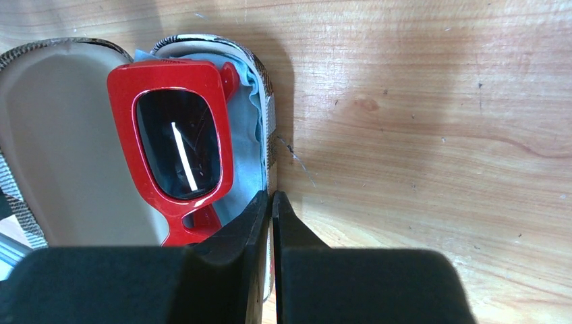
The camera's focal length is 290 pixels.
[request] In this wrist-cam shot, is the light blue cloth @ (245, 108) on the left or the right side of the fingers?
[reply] Confirmed: left.
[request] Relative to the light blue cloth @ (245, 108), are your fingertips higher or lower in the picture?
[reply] In the picture, the fingertips appear lower than the light blue cloth @ (245, 108).
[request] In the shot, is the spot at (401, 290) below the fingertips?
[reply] Yes.
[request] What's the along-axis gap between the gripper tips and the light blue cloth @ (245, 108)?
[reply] Around 0.016 meters to go.
